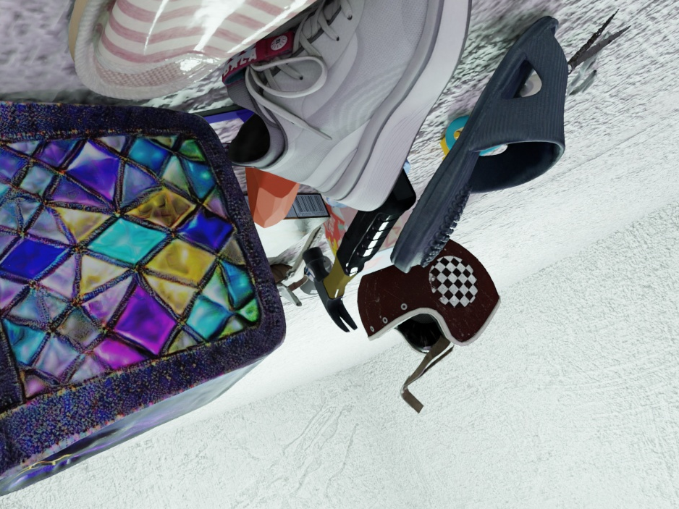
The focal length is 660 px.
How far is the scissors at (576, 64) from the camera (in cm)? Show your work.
Opposite edges: (528, 96), (627, 26)
Real size across the view ≈ 12.0 cm
Size in the image = √((627 − 528)² + (96 − 26)²) = 121 px
Depth = focal length × real size ÷ size in the image = 660 × 12.0 ÷ 121 = 65.5 cm
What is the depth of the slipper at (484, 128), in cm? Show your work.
Opposite edges: (556, 20), (405, 272)
Real size across the view ≈ 24.5 cm
Size in the image = √((556 − 405)² + (272 − 20)²) = 294 px
Depth = focal length × real size ÷ size in the image = 660 × 24.5 ÷ 294 = 55.0 cm
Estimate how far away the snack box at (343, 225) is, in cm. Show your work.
Opposite edges: (323, 225), (405, 224)
Real size across the view ≈ 9.5 cm
Size in the image = √((405 − 323)² + (225 − 224)²) = 82 px
Depth = focal length × real size ÷ size in the image = 660 × 9.5 ÷ 82 = 76.5 cm
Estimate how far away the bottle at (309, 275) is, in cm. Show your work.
Opposite edges: (327, 255), (303, 293)
Real size across the view ≈ 6.9 cm
Size in the image = √((327 − 303)² + (293 − 255)²) = 45 px
Depth = focal length × real size ÷ size in the image = 660 × 6.9 ÷ 45 = 101.2 cm
